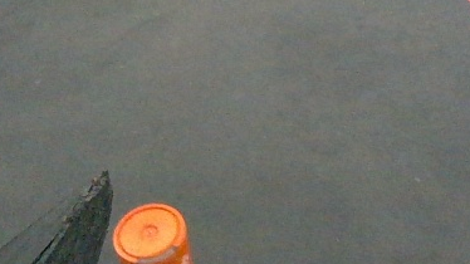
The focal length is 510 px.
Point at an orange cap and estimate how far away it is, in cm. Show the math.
Location: (150, 230)
Endpoints: (116, 250), (181, 217)
Span in the image = sqrt((181 - 116)^2 + (250 - 217)^2) = 73 px
Physical span ≈ 4.4 cm
Distance from the camera = focal length * physical span / span in the image = 510 * 4.4 / 73 = 30.7 cm
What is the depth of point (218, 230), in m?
0.424
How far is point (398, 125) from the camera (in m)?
0.544
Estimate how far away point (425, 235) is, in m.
0.413
